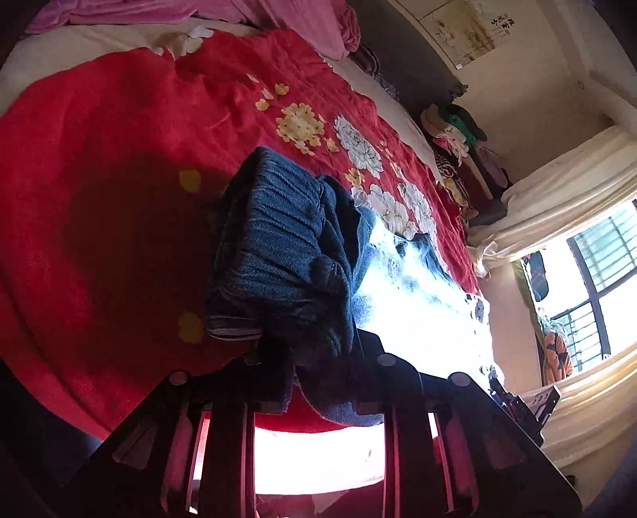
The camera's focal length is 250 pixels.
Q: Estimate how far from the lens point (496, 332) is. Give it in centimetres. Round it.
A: Its depth is about 140 centimetres.
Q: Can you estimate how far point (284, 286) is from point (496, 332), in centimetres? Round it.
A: I'd say 196 centimetres.
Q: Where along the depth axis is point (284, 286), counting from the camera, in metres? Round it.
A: Point (284, 286) sits about 0.09 metres away.
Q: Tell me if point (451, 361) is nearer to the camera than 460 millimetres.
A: yes
